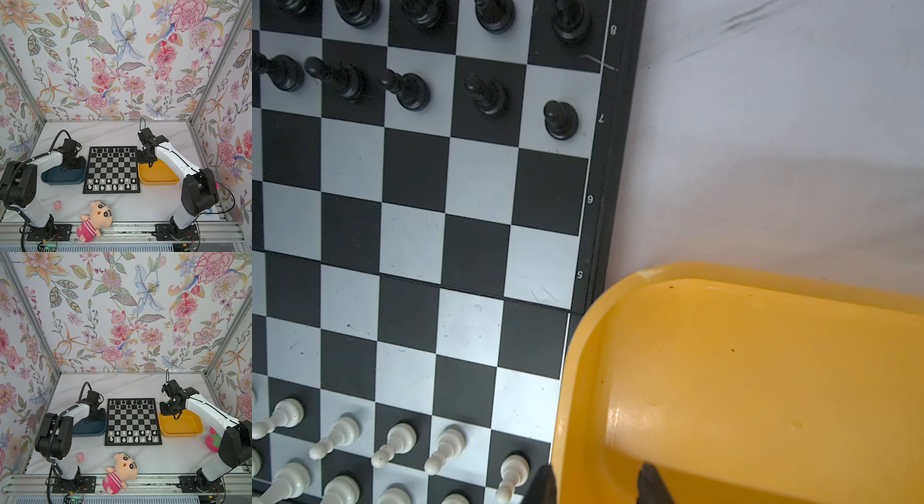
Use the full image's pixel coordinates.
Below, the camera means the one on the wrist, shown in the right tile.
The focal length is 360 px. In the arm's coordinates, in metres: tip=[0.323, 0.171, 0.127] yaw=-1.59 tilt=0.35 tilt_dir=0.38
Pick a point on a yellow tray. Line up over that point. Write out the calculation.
Yellow tray: at (817, 421)
Going straight down, the gripper lands at: (617, 345)
Error right in the image ≈ 0.110 m
Error up in the image ≈ -0.037 m
Image right, in the arm's axes = (cos(yaw), sin(yaw)) = (cos(-1.59), sin(-1.59)) = (-0.019, -1.000)
Image up, in the arm's axes = (-sin(yaw), cos(yaw)) = (1.000, -0.019)
Move = error right × image right + error up × image up = 0.110 × (-0.019, -1.000) + (-0.037) × (1.000, -0.019) = (-0.039, -0.109) m
Goal = tip + move = (0.323, 0.171) + (-0.039, -0.109) = (0.284, 0.062) m
Length of the move = √((-0.039)² + (-0.109)²) = 0.116 m
Already lined up (within 0.02 m)? 0.116 ≥ 0.02, so no
